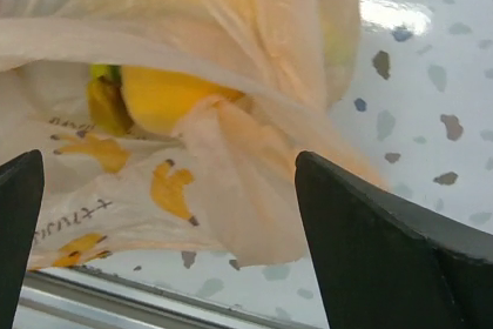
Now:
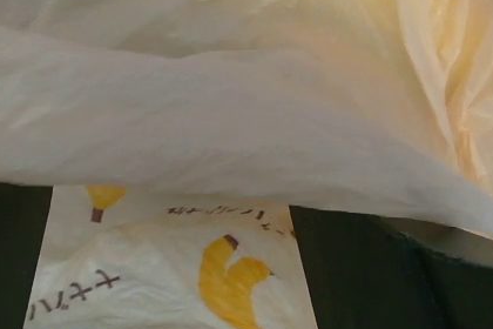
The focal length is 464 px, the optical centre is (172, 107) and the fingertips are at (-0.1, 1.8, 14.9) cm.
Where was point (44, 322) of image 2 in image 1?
[66, 231]
